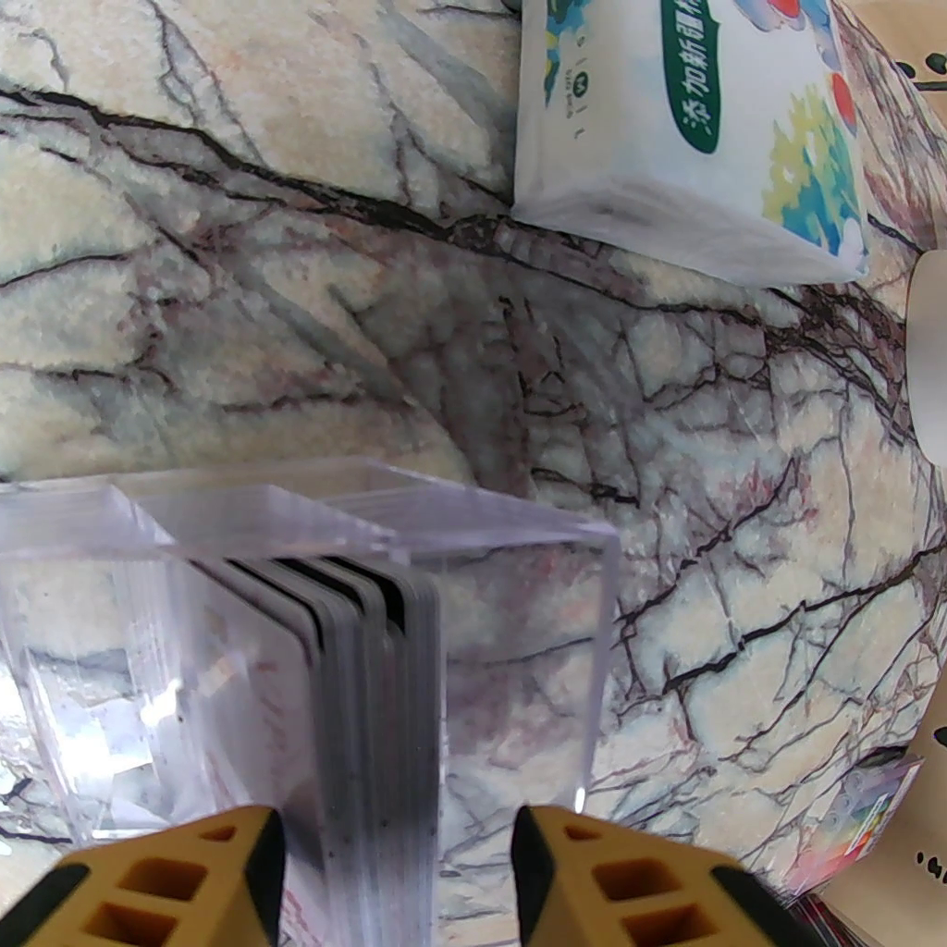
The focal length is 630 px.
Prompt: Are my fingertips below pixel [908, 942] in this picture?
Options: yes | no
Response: no

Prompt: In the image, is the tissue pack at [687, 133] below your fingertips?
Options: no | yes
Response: no

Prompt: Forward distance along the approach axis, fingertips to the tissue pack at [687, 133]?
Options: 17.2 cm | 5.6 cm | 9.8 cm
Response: 5.6 cm

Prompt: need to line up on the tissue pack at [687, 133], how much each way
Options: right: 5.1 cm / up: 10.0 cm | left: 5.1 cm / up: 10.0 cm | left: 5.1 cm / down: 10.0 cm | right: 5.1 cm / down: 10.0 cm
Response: right: 5.1 cm / up: 10.0 cm

